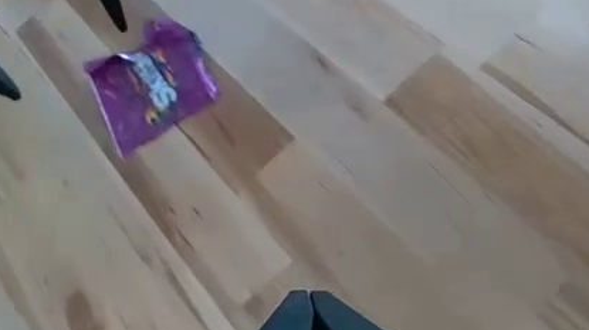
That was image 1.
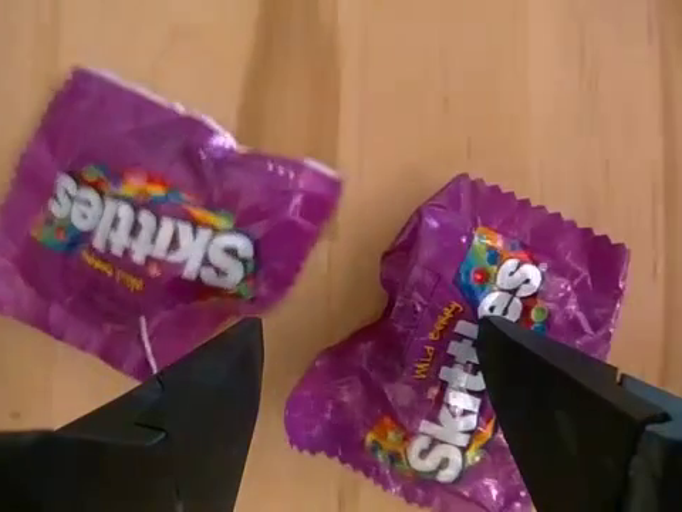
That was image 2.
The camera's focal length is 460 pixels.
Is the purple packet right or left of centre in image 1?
left
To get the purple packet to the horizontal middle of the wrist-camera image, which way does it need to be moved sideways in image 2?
right
